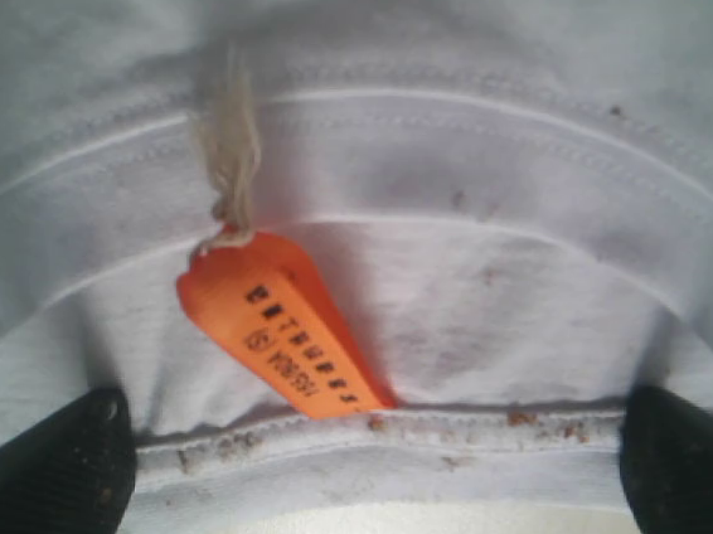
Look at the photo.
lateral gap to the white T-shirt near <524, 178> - 0.020 m to the right
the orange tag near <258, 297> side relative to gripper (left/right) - left
